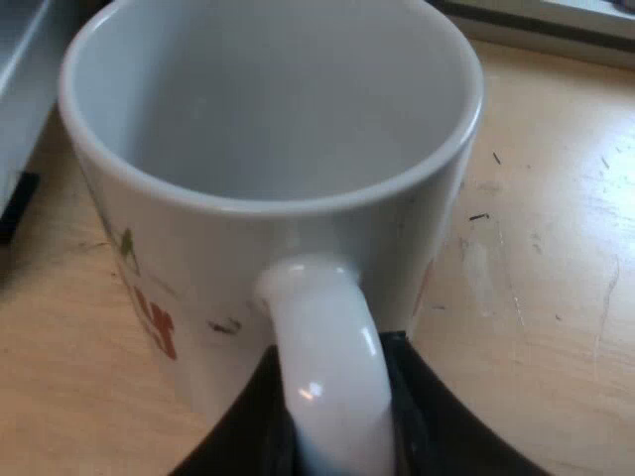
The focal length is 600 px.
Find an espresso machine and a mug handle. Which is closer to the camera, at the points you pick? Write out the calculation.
Espresso machine: at (20, 109), depth ≈ 24.1 cm
Mug handle: at (332, 397), depth ≈ 8.7 cm
Compare the depths: 8.7 < 24.1
Closer to the camera: mug handle
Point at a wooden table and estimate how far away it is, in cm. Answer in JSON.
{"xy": [536, 248], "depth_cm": 27.3}
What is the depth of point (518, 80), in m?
0.326
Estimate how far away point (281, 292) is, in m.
0.103
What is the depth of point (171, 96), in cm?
16.0
